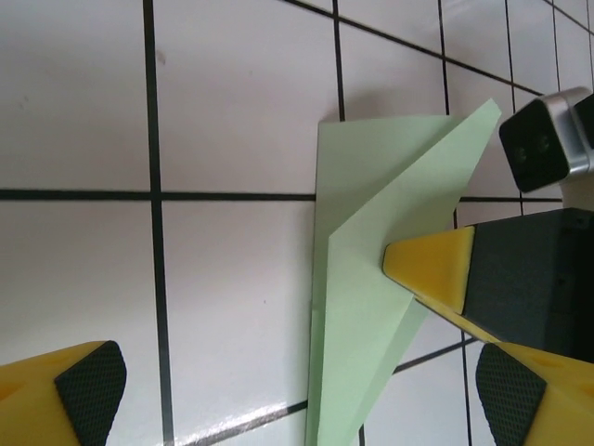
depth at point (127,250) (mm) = 136
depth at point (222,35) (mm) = 162
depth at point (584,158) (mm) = 164
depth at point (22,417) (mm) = 63
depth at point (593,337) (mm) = 140
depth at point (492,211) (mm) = 284
